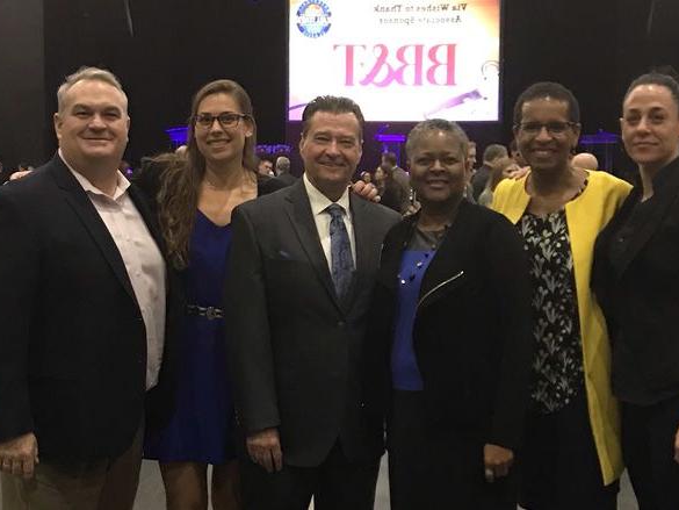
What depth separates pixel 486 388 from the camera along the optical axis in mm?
2086

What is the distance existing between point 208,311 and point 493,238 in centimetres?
89

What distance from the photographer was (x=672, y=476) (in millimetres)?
2091

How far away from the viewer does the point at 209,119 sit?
2.51m

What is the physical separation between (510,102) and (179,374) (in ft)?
40.4

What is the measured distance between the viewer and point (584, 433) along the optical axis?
221cm

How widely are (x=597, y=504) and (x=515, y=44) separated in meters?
12.6

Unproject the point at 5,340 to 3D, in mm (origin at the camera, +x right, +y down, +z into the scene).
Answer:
(-797, 205, 1990)

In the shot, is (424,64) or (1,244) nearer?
(1,244)

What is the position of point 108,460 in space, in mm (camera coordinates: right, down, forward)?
(-620, 552, 2233)

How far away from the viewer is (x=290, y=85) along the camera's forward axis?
42.3 feet

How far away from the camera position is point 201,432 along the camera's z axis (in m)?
2.49

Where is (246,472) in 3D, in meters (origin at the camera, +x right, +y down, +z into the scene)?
(-0.25, 0.60, 2.27)

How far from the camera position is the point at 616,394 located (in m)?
2.18

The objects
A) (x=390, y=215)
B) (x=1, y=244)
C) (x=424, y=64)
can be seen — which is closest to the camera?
(x=1, y=244)

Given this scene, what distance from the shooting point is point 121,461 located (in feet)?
7.59

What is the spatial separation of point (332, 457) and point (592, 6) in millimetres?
13022

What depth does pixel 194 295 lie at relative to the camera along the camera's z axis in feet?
8.07

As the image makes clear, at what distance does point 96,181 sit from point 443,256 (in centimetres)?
95

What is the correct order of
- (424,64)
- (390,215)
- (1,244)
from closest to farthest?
(1,244), (390,215), (424,64)

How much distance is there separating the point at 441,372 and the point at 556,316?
381 millimetres

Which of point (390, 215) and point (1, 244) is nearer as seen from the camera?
point (1, 244)
